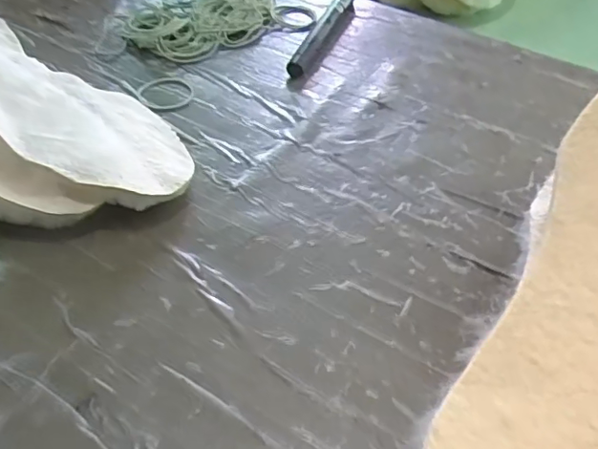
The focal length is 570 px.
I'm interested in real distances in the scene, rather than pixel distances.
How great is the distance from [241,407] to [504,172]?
0.237m

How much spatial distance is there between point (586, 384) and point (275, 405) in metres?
0.133

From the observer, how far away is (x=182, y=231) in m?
0.336

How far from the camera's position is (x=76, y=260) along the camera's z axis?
32.0 cm

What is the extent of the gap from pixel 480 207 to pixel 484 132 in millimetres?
83

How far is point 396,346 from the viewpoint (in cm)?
28.5

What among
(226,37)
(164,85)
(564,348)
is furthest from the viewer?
(226,37)

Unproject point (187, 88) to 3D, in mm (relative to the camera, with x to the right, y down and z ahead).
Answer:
(-86, -106, 443)

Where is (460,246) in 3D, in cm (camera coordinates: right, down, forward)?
(9.5, 1.3, 33.3)

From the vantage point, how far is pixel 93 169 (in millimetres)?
330

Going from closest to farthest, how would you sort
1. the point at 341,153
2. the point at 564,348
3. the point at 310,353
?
the point at 564,348 < the point at 310,353 < the point at 341,153

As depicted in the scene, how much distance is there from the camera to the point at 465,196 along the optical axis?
1.199 ft

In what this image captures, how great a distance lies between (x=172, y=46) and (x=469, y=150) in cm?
25.7

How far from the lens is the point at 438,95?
446 mm

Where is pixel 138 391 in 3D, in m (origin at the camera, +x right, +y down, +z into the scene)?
(-0.075, 0.077, 0.264)

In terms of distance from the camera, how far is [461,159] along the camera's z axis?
0.393 meters

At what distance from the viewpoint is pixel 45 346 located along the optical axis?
280mm

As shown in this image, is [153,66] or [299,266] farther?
[153,66]

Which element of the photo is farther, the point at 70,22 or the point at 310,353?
the point at 70,22

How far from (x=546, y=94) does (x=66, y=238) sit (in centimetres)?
36.8

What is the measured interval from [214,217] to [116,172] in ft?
0.206

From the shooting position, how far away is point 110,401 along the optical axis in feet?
0.854

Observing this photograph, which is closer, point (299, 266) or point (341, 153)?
point (299, 266)
